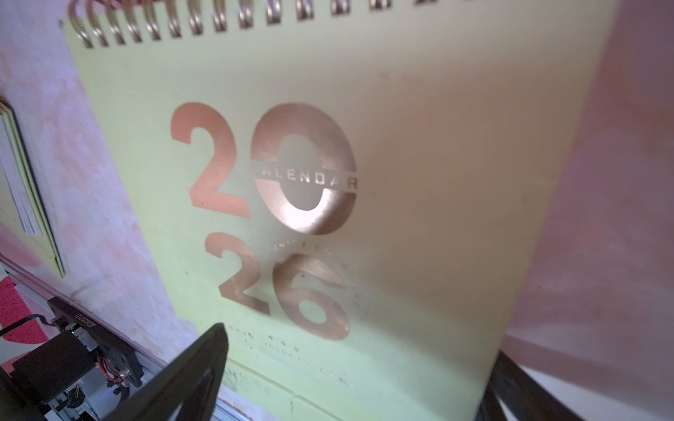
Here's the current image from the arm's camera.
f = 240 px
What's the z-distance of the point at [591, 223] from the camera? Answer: ~6.8 centimetres
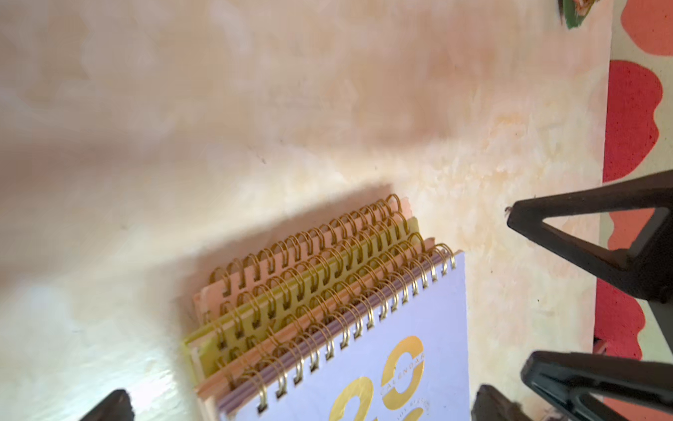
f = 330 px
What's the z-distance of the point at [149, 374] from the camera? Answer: ~14.1 centimetres
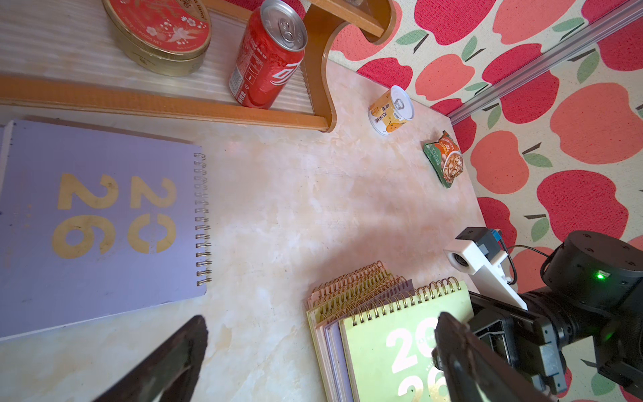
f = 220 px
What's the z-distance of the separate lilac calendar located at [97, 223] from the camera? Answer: ~18.6 centimetres
